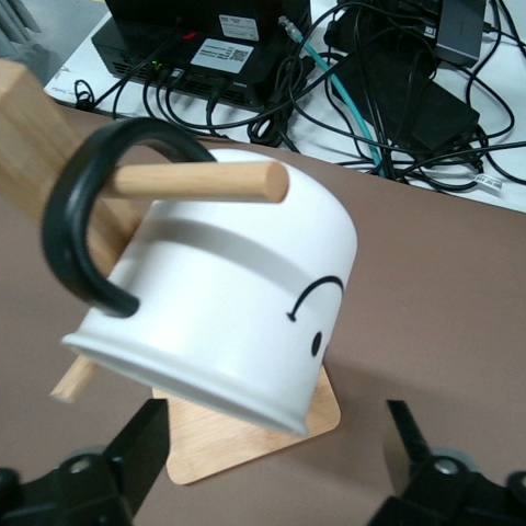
Input: tool tip to the white smiley cup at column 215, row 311, in tool frame
Roughly is fine.
Output: Left 17mm; up 51mm; back 28mm
